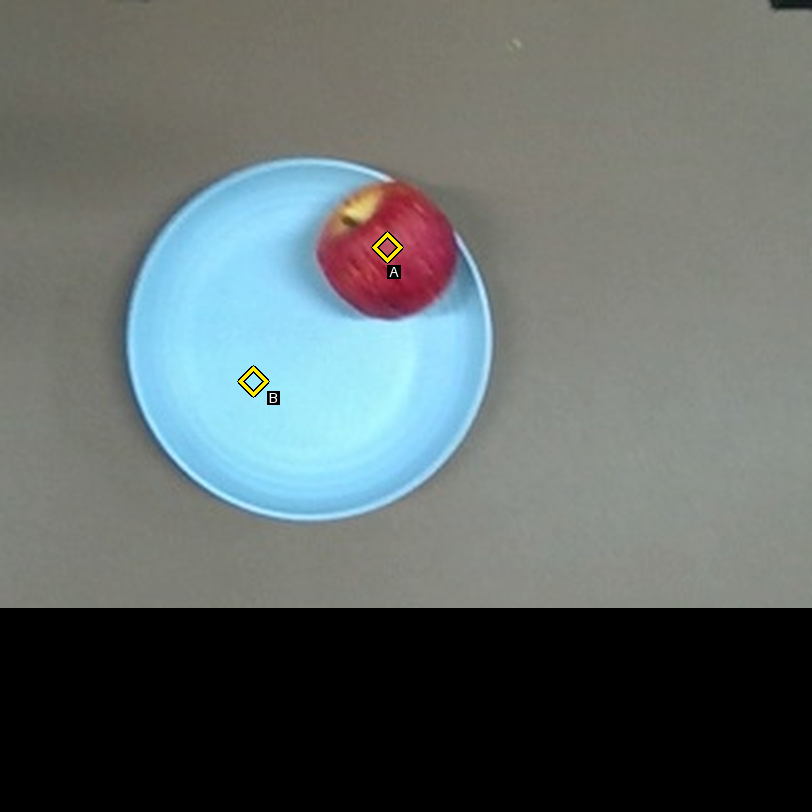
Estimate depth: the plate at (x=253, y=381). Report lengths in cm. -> 58.7
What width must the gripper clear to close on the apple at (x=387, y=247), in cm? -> 6.7
